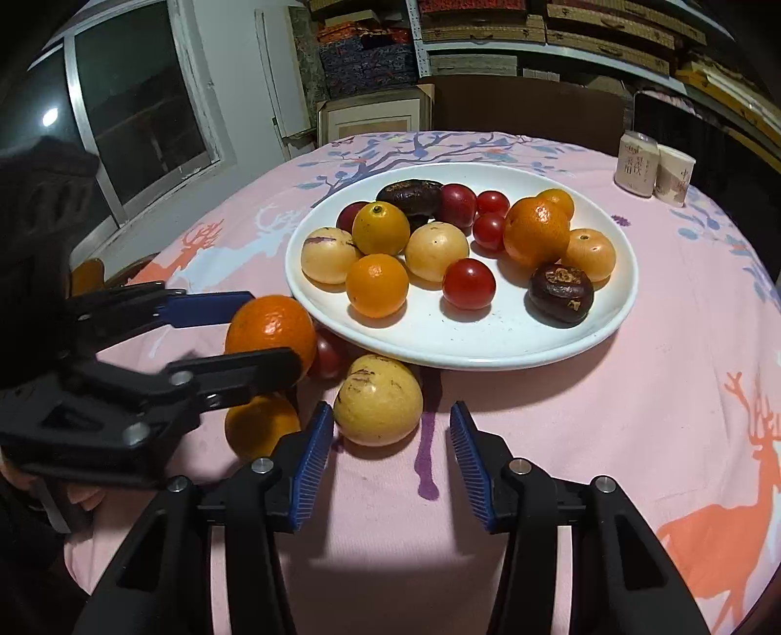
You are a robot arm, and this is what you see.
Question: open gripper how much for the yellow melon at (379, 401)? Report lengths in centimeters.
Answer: Close to 3.7 centimeters.

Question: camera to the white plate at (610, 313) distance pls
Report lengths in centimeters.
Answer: Close to 13.3 centimeters.

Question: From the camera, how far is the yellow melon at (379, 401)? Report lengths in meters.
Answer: Roughly 0.118 meters.

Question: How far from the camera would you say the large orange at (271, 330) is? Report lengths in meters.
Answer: Close to 0.117 meters.

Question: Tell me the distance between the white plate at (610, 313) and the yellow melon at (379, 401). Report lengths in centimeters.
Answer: That's roughly 13.2 centimeters.

